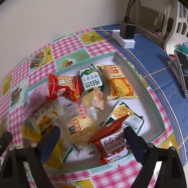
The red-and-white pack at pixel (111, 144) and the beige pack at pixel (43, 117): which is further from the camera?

beige pack

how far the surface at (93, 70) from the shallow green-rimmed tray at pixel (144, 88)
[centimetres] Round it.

12

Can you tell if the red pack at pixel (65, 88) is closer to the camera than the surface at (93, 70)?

yes

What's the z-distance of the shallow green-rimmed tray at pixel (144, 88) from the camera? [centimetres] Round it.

17

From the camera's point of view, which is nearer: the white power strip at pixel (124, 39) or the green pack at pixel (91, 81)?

green pack

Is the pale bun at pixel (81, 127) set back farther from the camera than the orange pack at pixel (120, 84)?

no

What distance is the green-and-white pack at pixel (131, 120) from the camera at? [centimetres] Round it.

13

